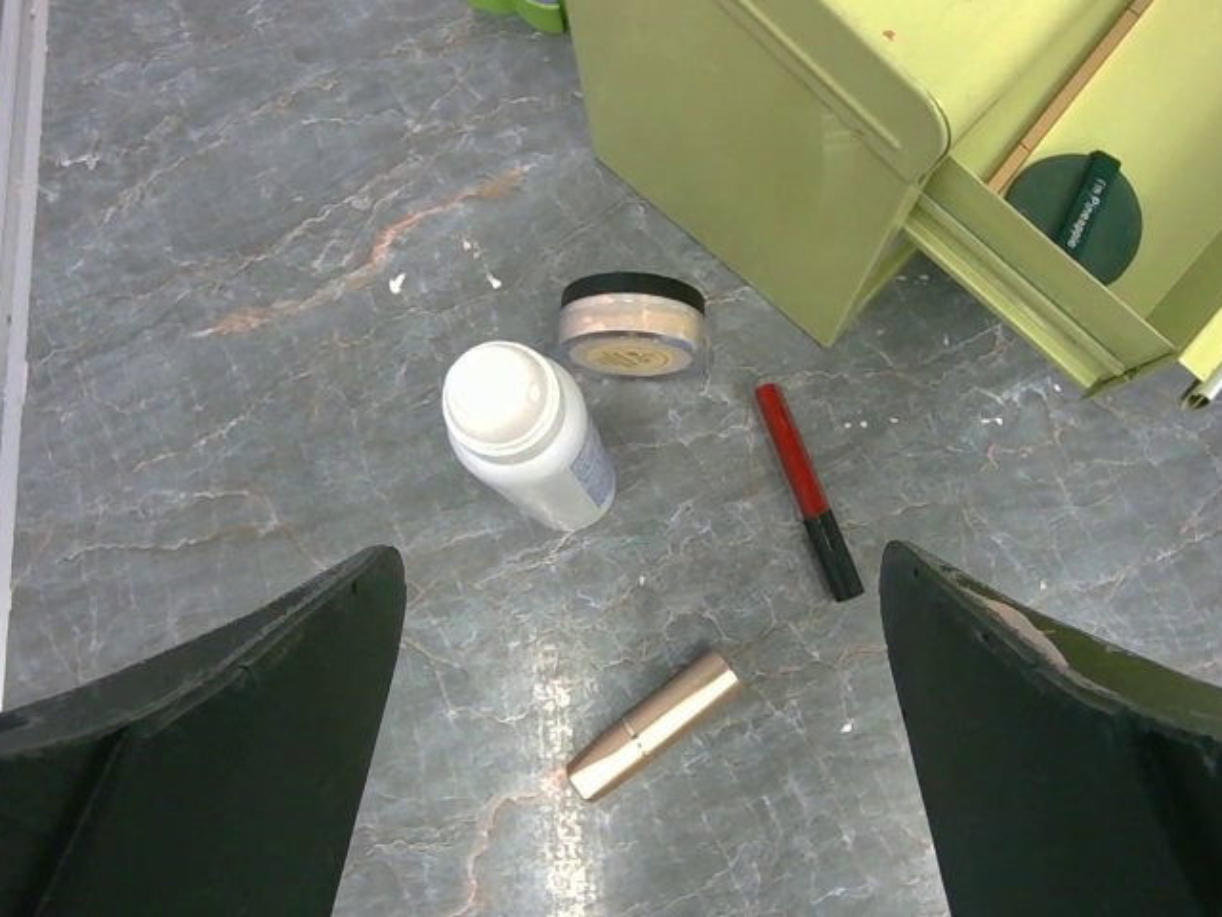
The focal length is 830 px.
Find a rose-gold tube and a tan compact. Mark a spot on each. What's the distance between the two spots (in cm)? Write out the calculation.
Rose-gold tube: at (699, 688), depth: about 33.7 cm
Tan compact: at (632, 314), depth: about 32.5 cm
Gap across the image: about 15.3 cm
Depth gap = 33.7 - 32.5 = 1.2 cm
Distance = sqrt(gap across the image^2 + depth gap^2) = sqrt(15.3^2 + 1.2^2) = 15.3 cm
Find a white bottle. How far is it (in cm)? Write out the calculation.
Position in the image: (526, 440)
Edge pixels: (484, 482), (578, 389)
Size in pixels = sqrt((578 - 484)^2 + (482 - 389)^2) = 132 px
Real size: about 3.9 cm
Distance from the camera = focal length * real size / size in pixels = 830 * 3.9 / 132 = 24.5 cm
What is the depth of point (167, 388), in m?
0.390
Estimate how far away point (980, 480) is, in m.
0.366
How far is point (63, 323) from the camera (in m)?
0.399
